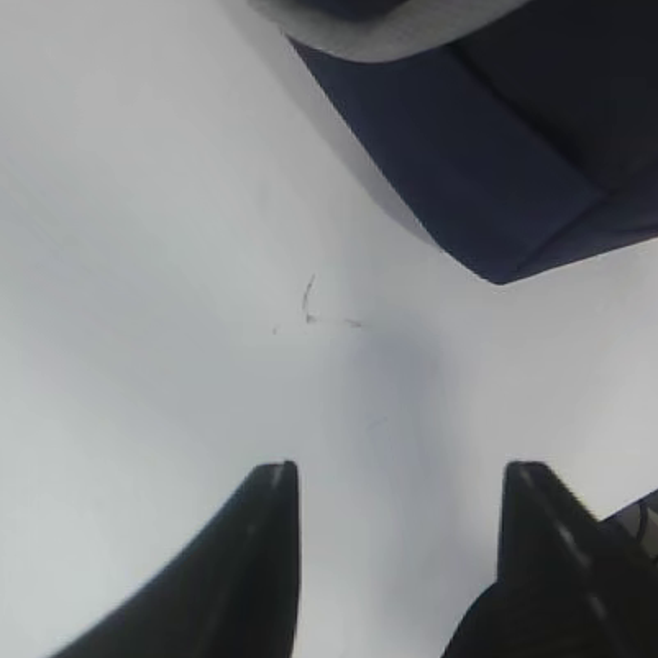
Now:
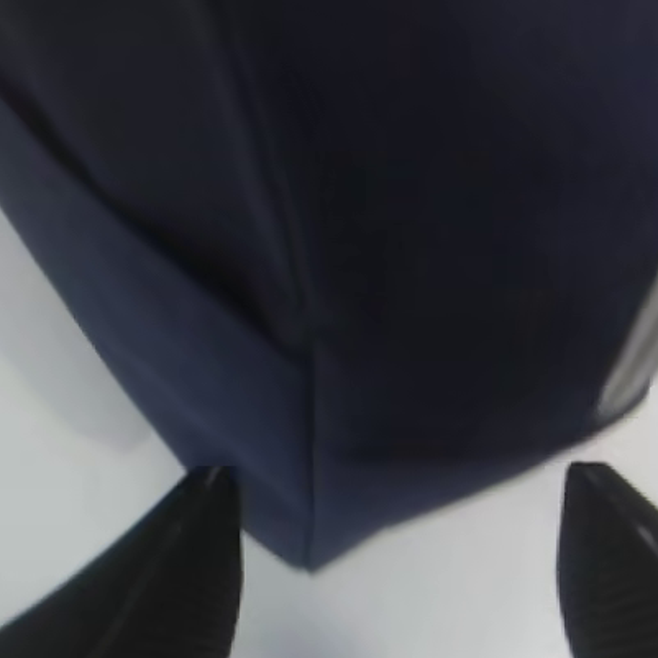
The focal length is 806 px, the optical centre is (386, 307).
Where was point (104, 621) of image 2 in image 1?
on the gripper
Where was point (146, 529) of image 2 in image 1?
on the gripper
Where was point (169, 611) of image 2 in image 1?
on the gripper
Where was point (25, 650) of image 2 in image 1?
on the gripper
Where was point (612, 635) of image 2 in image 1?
on the gripper
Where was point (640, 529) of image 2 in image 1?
on the gripper
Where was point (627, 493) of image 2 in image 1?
on the gripper
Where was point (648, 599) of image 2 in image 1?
on the gripper
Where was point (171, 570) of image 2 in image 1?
on the gripper
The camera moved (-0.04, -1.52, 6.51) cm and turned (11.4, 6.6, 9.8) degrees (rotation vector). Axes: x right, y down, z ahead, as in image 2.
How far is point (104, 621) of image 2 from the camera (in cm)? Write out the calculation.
In image 1: it moves with the camera, so can't triangulate
Depth ≈ 7.7 cm
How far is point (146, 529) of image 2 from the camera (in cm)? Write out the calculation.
In image 1: it moves with the camera, so can't triangulate
Depth ≈ 9.5 cm
